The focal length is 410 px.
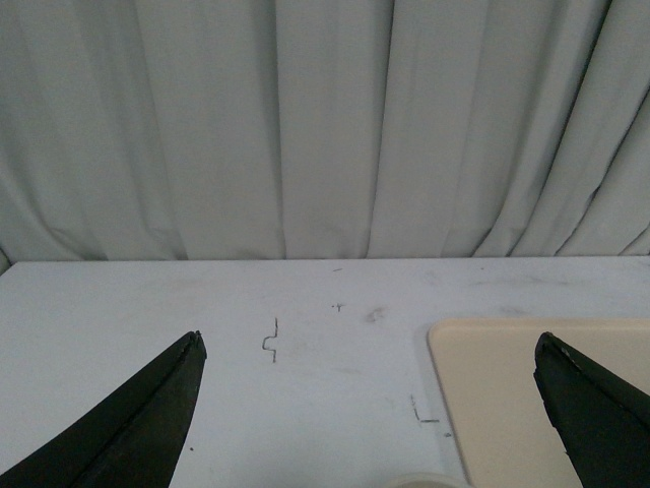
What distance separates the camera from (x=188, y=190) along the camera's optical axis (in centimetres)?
49.8

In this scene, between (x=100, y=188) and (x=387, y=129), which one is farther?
(x=100, y=188)

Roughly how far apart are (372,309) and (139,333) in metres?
0.275

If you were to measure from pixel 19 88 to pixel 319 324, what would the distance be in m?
0.414

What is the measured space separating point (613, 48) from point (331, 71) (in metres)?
0.296

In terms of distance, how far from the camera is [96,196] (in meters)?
0.503

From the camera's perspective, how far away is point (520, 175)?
50.6 cm

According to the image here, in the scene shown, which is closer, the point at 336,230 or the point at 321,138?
the point at 321,138

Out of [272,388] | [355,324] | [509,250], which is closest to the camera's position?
[272,388]

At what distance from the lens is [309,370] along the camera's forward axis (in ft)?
1.374

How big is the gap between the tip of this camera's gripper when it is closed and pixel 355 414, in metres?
0.302

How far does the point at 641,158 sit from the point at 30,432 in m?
0.712

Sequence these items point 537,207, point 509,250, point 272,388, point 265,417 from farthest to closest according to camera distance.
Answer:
point 509,250, point 537,207, point 272,388, point 265,417

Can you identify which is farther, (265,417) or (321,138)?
(321,138)

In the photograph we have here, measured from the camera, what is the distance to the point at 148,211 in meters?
0.528

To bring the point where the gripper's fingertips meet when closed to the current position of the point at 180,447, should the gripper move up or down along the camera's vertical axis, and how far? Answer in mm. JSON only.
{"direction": "down", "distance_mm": 22}

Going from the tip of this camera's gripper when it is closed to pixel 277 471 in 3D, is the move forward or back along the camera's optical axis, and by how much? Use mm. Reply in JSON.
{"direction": "forward", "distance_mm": 225}

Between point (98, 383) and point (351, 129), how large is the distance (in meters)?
0.377

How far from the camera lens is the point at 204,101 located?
1.423 ft

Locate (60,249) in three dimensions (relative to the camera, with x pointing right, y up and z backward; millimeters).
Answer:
(-373, 1, -568)

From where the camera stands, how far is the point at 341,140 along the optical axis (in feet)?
1.526

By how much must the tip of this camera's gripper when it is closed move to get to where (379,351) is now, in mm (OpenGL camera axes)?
(51, -89, -341)

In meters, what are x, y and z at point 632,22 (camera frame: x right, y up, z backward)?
(0.308, 0.227, -0.404)

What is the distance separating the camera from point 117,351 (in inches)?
17.33

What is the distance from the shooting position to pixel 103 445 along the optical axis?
0.210 ft

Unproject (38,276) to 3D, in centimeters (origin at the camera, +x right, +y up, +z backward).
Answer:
(-40.1, -3.6, -56.1)

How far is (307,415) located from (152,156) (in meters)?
0.342
